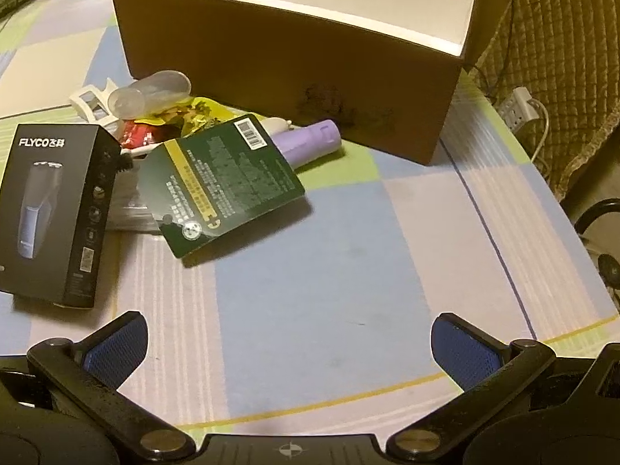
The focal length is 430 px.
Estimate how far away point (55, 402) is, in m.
0.07
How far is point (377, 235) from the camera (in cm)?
32.6
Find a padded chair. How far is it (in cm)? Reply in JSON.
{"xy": [593, 44], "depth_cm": 61.2}
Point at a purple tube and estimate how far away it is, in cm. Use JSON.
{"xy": [310, 143], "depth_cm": 36.0}
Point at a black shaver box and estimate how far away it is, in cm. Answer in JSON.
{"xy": [55, 218], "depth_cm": 24.8}
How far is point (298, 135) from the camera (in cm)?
36.0
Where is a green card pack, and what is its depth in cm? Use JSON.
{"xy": [222, 185], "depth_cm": 31.1}
